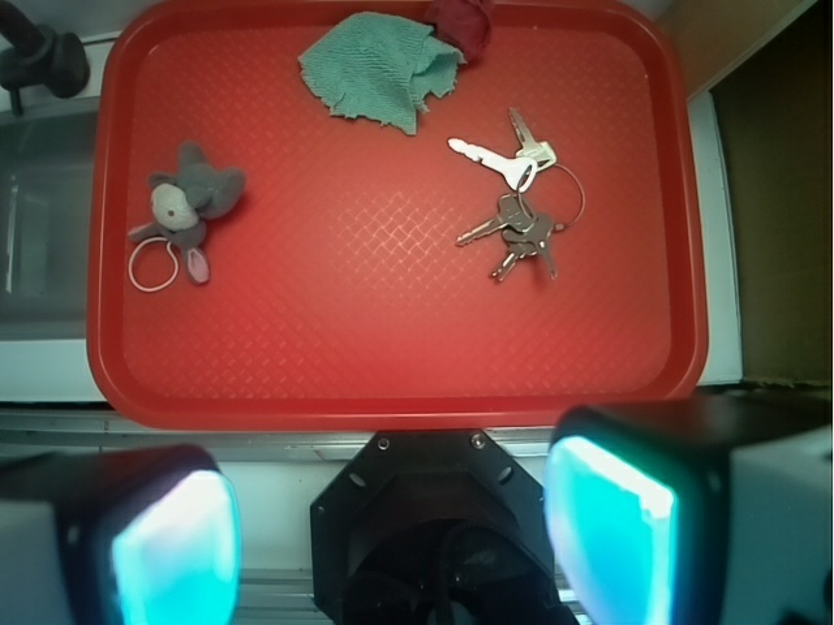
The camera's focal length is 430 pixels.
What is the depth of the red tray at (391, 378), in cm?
30.1
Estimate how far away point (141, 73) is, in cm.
30.6
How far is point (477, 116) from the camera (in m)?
0.307
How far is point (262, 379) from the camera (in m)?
0.293
